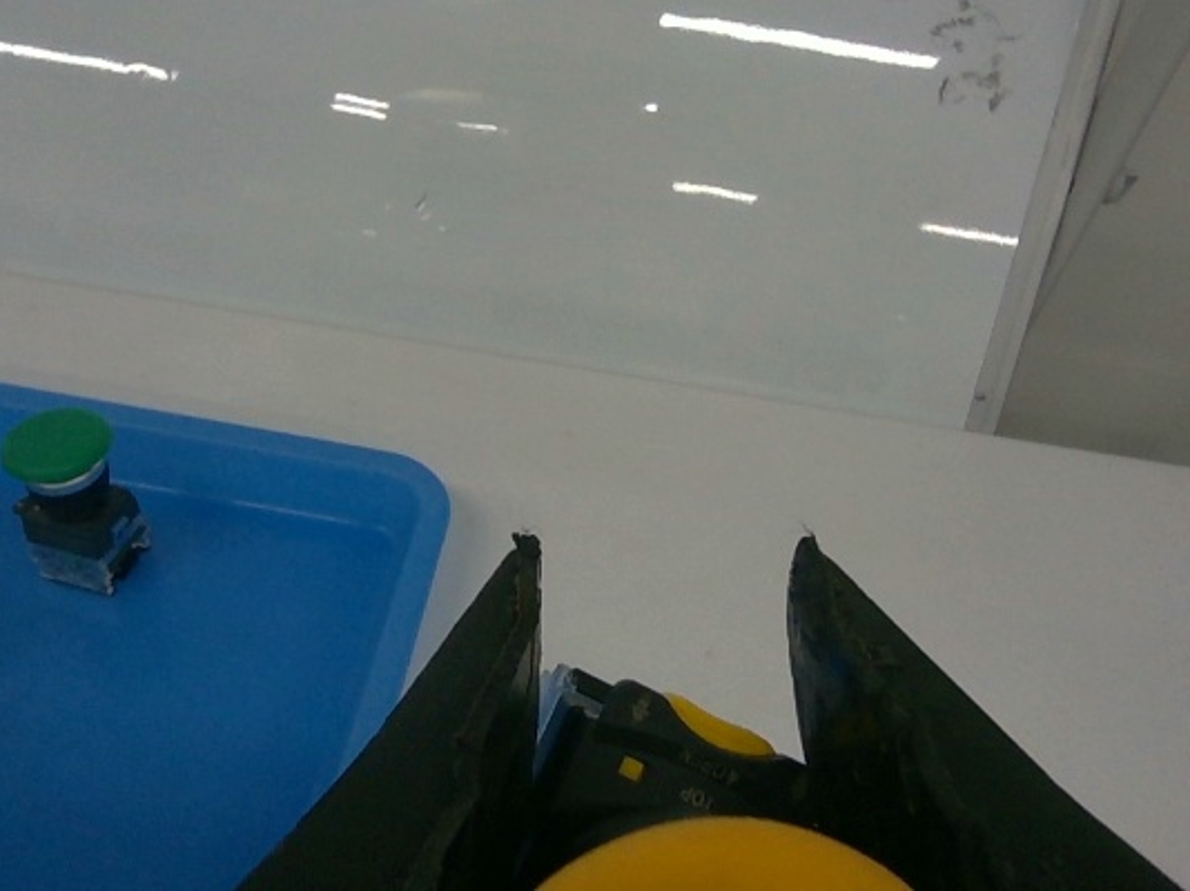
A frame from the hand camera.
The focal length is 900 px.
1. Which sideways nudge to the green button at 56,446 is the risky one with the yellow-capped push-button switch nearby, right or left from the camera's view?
right
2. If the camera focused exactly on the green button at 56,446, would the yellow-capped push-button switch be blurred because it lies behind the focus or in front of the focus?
in front of the focus
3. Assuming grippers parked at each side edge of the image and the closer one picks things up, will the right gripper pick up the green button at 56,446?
no
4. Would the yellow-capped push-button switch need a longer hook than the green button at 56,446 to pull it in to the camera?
no
